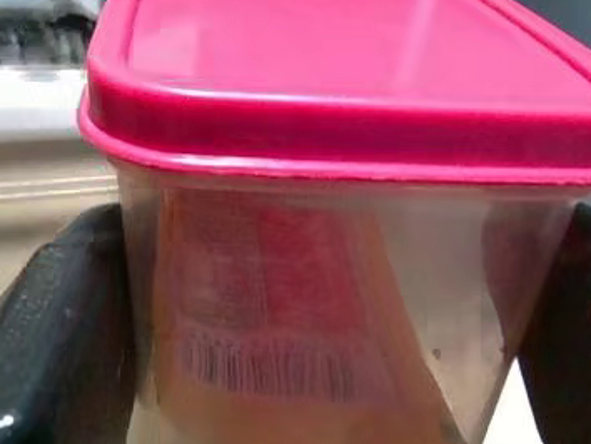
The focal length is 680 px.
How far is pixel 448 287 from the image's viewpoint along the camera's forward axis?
0.268 feet

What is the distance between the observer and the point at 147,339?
0.087 metres

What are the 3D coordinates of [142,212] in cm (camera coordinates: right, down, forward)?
(-1.7, -0.1, 7.3)

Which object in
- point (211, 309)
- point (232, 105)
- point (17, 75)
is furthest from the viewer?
point (17, 75)

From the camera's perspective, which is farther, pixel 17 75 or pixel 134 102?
pixel 17 75

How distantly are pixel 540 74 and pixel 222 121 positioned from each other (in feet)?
0.125

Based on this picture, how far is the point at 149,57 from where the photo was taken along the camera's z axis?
0.069 m

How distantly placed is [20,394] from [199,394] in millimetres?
38

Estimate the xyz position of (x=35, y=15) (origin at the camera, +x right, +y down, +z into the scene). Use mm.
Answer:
(-326, -258, 809)

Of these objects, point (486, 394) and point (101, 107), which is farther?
point (486, 394)

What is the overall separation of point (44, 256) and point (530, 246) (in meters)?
0.056

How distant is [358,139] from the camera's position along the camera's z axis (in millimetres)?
64

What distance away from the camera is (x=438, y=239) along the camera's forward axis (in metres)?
0.076

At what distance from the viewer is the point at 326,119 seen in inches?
2.49

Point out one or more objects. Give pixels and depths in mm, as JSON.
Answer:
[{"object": "red-printed packet", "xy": [282, 329], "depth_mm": 86}]

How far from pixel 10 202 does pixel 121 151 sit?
59.6 cm

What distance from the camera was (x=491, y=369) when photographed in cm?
9.4

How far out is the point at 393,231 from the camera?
0.074m
